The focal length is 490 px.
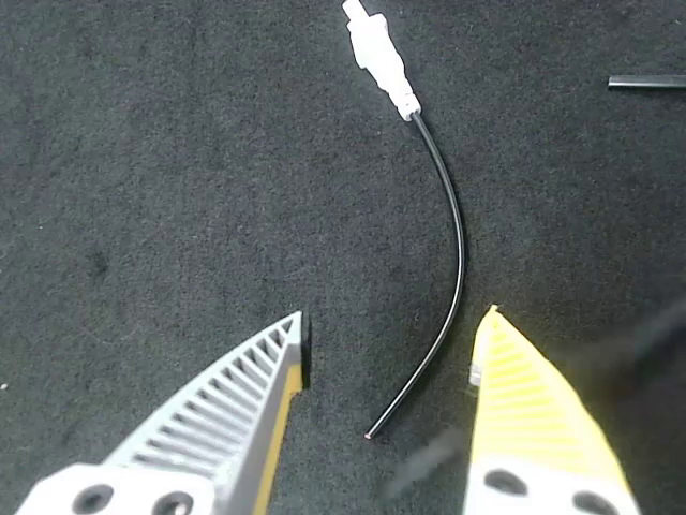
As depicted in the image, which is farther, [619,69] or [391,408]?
[619,69]

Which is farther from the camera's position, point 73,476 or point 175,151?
point 175,151

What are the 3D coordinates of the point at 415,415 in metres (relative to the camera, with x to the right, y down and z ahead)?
(0.028, 0.053, 0.161)

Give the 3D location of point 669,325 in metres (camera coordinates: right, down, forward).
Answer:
(0.110, 0.024, 0.158)

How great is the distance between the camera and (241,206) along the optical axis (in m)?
0.190

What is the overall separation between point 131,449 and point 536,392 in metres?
0.075

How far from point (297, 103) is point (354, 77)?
2.5 centimetres

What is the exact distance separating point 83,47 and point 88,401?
6.16 inches

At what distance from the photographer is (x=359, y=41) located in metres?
0.195

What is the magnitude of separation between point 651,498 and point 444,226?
4.11 inches

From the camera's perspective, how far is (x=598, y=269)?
166mm

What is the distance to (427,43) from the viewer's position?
7.84 inches

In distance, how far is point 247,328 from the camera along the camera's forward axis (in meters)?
0.176

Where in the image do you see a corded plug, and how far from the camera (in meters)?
(375,48), 0.191 meters

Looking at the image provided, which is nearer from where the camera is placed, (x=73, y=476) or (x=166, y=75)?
(x=73, y=476)

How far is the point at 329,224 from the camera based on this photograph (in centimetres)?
18.3

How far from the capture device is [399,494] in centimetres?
15.5

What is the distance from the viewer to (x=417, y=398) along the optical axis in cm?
16.2
